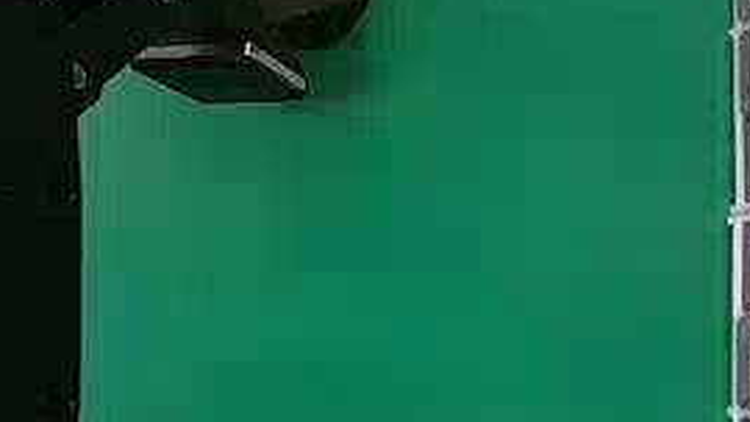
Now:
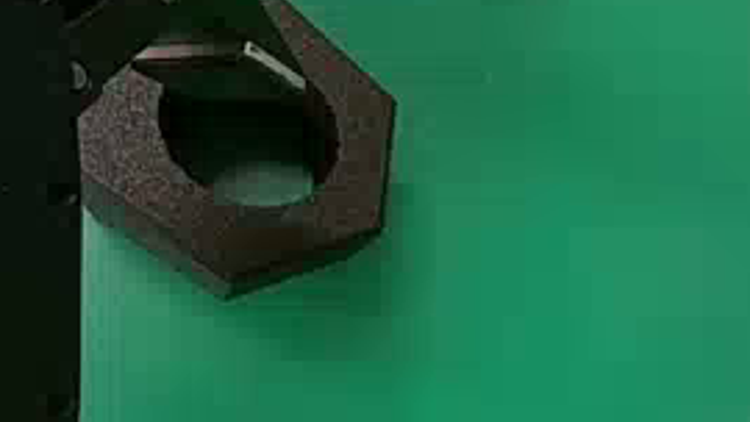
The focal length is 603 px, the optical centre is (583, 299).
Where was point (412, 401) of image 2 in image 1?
[391, 174]
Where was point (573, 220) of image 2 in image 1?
[503, 32]
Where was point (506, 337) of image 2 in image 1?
[459, 127]
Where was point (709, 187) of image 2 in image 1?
[613, 7]
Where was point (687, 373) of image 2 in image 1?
[607, 161]
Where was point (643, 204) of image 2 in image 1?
[559, 20]
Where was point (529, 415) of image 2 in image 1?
[484, 189]
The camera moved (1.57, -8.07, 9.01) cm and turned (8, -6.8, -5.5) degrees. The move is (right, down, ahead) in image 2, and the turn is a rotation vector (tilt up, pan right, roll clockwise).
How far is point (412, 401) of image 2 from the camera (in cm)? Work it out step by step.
In image 1: (391, 174)
Lens distortion: small
Without the rotation = (391, 174) rotated by (-8, 6.8, 5.5) degrees = (478, 249)
Disparity in y = 249 - 401 = -152 px
Pixels from centre = 249 - 299 = -50 px
Depth = (focal length * move down - pixels from centre * move ahead) / disparity = (603 * (-8.07) - (-50) * 9.01) / (-152) = (-4866.21 - (-450.5)) / (-152) = -4415.71 / (-152) = 29.1 cm
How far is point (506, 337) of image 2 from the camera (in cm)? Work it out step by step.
In image 1: (459, 127)
Lens distortion: small
Without the rotation = (459, 127) rotated by (-8, 6.8, 5.5) degrees = (547, 210)
Disparity in y = 210 - 337 = -127 px
Pixels from centre = 210 - 299 = -89 px
Depth = (focal length * move down - pixels from centre * move ahead) / disparity = (603 * (-8.07) - (-89) * 9.01) / (-127) = (-4866.21 - (-801.89)) / (-127) = -4064.32 / (-127) = 32.0 cm
